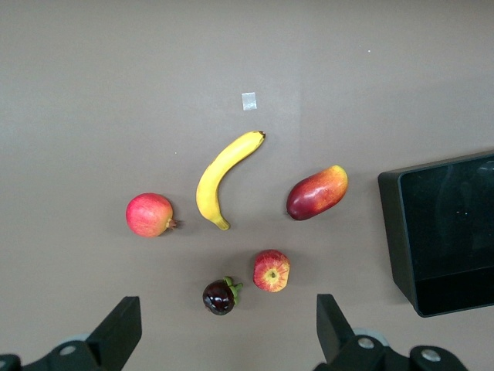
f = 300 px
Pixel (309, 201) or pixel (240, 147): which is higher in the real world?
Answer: pixel (309, 201)
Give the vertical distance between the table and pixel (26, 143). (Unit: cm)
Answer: 0.0
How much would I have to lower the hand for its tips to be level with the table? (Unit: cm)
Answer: 39.4
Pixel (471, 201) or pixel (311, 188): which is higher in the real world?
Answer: pixel (311, 188)
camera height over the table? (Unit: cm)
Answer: 55.0
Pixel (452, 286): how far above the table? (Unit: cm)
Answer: 4.8
